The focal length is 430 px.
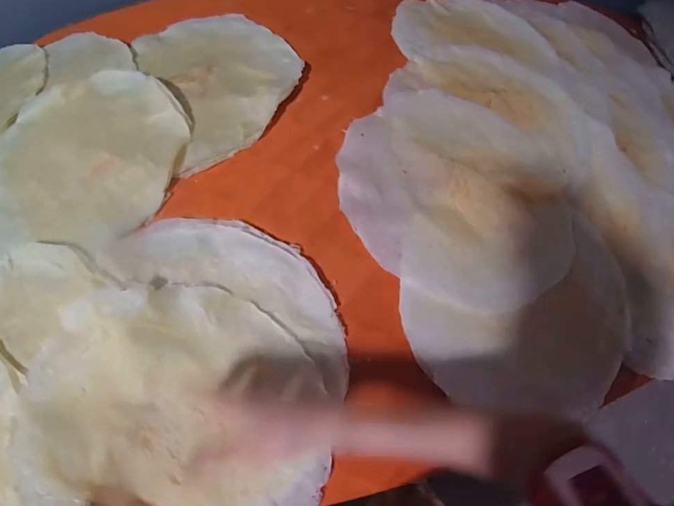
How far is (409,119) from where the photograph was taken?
63.1 cm

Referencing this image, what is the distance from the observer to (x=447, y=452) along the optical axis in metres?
0.291

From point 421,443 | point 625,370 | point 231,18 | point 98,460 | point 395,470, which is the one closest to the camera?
point 421,443

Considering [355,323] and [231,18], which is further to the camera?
[231,18]

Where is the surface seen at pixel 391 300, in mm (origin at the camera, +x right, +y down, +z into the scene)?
(65, 56, 506)

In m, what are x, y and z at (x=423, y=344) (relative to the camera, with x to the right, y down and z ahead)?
(0.104, 0.105, 0.487)

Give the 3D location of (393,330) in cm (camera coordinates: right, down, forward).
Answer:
(6.8, 9.0, 49.1)

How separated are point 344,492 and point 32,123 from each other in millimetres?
734

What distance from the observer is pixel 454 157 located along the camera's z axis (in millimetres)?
610

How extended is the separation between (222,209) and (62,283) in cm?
23.5

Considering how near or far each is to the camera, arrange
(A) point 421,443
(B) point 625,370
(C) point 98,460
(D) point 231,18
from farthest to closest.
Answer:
1. (D) point 231,18
2. (B) point 625,370
3. (C) point 98,460
4. (A) point 421,443

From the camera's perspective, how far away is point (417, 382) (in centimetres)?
46.5

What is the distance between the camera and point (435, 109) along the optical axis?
25.43 inches

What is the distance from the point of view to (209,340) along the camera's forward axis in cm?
45.8

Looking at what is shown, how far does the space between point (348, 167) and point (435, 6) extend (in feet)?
1.642

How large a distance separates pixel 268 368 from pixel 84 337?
0.223 metres

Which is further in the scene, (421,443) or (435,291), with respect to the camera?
(435,291)

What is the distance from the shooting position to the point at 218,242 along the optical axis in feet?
1.686

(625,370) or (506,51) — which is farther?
(506,51)

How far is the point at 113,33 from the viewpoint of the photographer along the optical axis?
0.695m

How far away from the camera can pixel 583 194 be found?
601 millimetres

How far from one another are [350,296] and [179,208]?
0.253 metres

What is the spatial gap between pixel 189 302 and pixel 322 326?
0.158m
